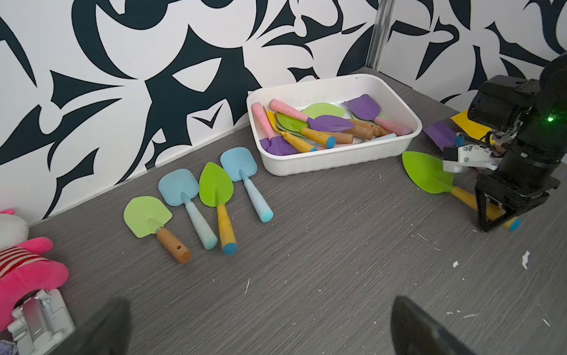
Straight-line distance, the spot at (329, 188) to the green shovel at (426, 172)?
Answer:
20.6 cm.
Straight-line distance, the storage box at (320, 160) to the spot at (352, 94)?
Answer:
28.0 cm.
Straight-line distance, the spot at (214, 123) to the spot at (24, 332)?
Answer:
49.6 cm.
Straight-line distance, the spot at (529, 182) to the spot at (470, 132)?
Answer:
25.4 cm.
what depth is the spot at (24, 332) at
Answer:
35.1 cm.
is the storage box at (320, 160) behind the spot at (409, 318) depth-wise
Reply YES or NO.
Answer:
YES.
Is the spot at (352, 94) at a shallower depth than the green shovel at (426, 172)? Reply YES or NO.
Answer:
NO.
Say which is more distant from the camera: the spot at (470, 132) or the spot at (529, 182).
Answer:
The spot at (470, 132).
